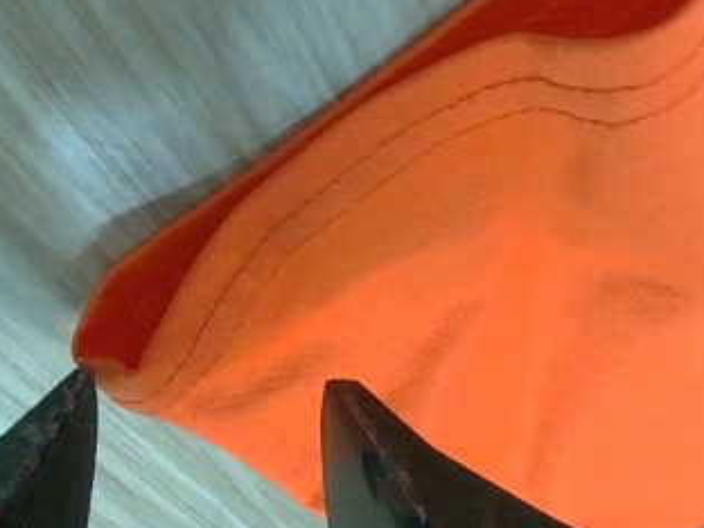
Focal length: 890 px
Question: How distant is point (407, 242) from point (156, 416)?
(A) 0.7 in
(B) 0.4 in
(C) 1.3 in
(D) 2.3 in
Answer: D

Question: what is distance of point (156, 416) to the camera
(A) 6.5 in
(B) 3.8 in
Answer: A

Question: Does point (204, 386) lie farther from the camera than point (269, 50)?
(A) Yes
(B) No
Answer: A

